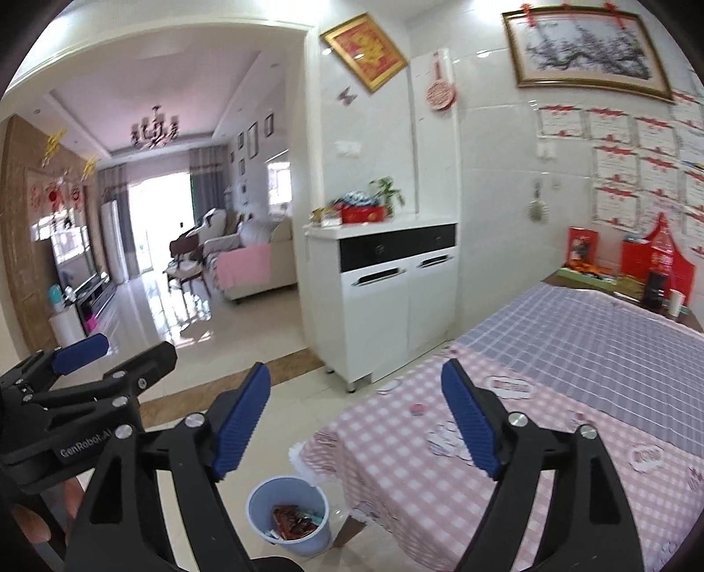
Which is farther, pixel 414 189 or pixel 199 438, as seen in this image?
pixel 414 189

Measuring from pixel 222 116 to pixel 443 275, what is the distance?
4080 millimetres

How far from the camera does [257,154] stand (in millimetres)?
3402

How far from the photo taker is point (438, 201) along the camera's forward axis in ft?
5.39

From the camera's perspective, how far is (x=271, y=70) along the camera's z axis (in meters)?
2.08

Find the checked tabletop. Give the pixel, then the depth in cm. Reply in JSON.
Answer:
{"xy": [572, 352], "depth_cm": 43.2}

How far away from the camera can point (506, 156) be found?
1.19 metres

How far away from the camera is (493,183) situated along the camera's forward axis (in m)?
1.31

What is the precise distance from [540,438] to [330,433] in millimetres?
338

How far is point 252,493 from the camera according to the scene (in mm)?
604

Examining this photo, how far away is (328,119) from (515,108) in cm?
104.9

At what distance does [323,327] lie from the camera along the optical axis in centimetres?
145.9

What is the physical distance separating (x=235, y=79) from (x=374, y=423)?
140.93 inches

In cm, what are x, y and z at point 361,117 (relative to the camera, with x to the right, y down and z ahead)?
(4.2, -104.0, 134.6)

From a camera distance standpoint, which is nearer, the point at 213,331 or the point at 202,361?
the point at 202,361

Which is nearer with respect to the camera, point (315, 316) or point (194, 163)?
point (315, 316)

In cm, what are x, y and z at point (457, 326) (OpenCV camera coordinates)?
(72.0, 22.2, 179.3)

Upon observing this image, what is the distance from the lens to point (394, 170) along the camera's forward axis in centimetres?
159.6
